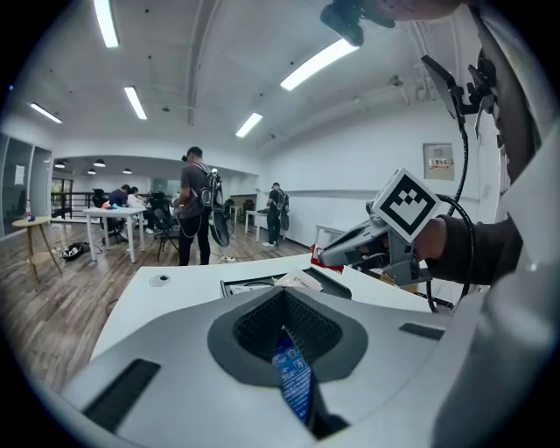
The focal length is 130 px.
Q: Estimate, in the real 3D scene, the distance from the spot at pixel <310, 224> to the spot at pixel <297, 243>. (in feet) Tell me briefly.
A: roughly 2.3 ft
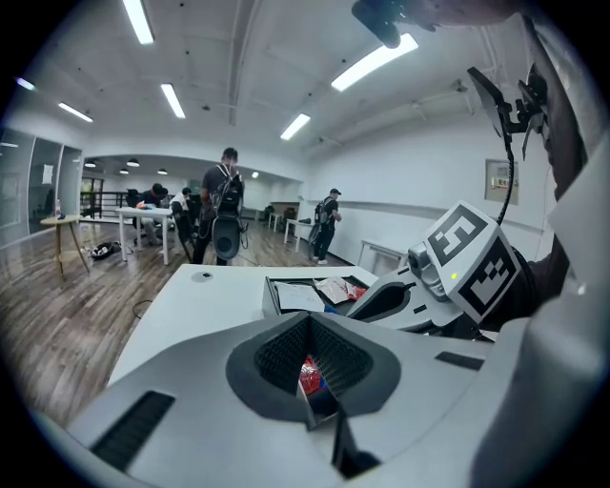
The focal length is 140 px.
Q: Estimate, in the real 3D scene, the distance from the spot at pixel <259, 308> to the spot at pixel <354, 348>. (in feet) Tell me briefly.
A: roughly 1.0 ft
